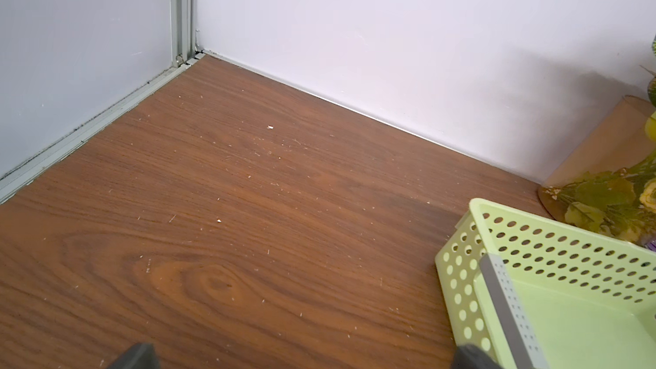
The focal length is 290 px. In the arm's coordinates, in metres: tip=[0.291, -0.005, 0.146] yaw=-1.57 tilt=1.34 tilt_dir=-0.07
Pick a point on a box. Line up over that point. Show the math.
Box: at (523, 262)
Going straight down, the gripper lands: below the image
Error right in the image ≈ 0.282 m
Error up in the image ≈ 0.155 m
Image right, in the arm's axes = (cos(yaw), sin(yaw)) = (cos(-1.57), sin(-1.57)) = (0.001, -1.000)
Image up, in the arm's axes = (-sin(yaw), cos(yaw)) = (1.000, 0.001)
Move = error right × image right + error up × image up = 0.282 × (0.001, -1.000) + 0.155 × (1.000, 0.001) = (0.155, -0.282) m
Goal = tip + move = (0.291, -0.005) + (0.155, -0.282) = (0.446, -0.287) m
Distance to move = √(0.155² + (-0.282)²) = 0.322 m
Lined up to begin with (within 0.02 m)? 0.322 ≥ 0.02, so no
